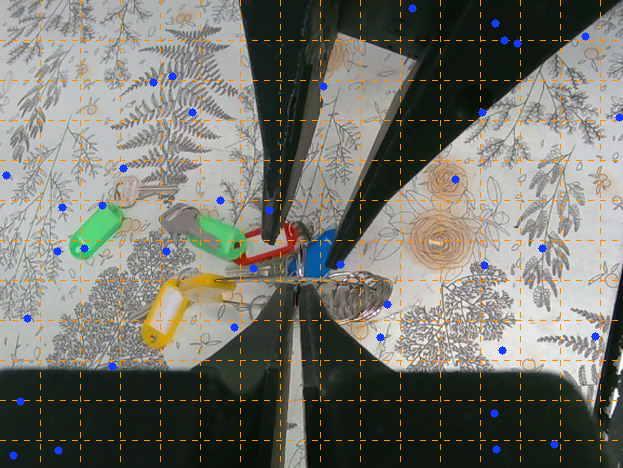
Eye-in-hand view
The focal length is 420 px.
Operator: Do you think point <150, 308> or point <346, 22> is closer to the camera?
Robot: point <346, 22>
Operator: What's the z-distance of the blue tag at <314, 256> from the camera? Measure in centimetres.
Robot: 27.8
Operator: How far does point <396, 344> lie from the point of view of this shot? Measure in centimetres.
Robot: 26.0
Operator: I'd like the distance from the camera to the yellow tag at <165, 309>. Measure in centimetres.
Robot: 28.0
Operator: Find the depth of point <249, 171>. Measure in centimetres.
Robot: 30.4
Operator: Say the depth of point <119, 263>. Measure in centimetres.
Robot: 29.8
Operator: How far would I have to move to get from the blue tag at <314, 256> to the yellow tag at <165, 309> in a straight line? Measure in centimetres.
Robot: 10.6
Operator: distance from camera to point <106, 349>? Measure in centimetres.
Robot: 28.3
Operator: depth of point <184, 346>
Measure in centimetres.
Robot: 27.7
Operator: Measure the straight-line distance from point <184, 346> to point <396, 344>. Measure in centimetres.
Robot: 13.9
